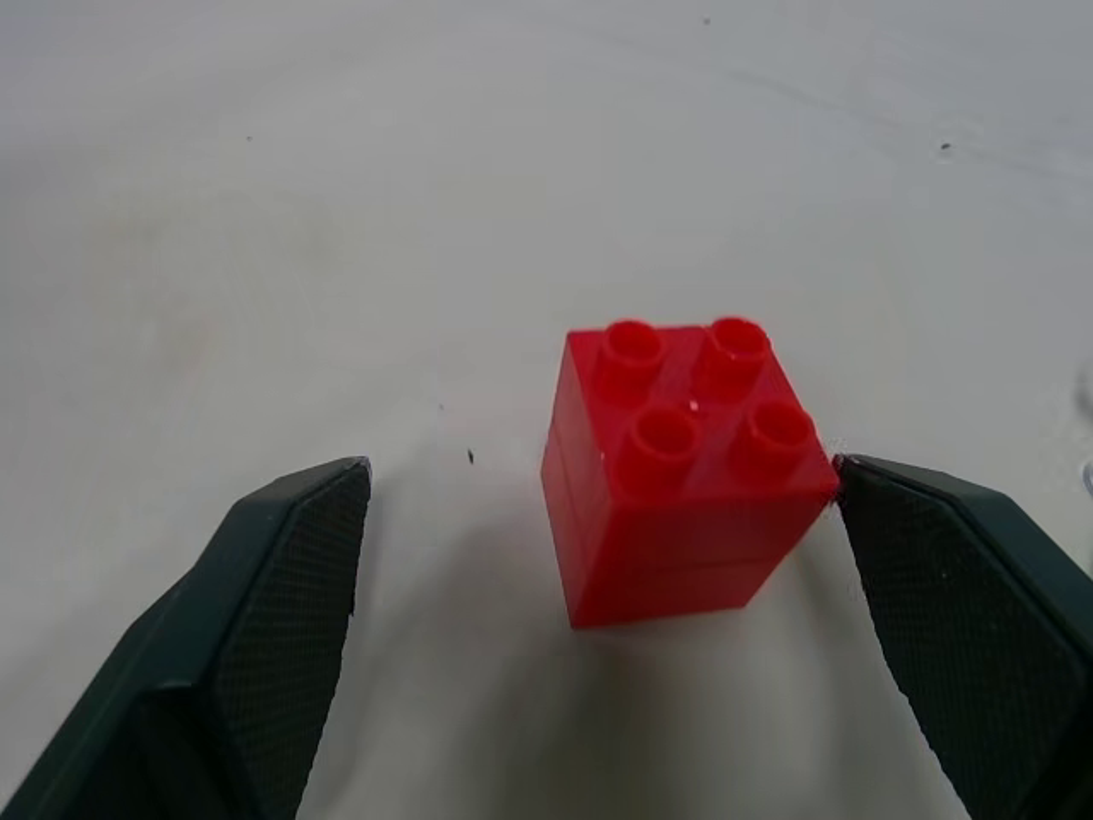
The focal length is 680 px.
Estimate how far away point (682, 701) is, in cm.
9.8
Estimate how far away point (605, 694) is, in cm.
9.7
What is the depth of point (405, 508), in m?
0.112
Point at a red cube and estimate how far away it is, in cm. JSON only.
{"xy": [689, 474], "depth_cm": 8.1}
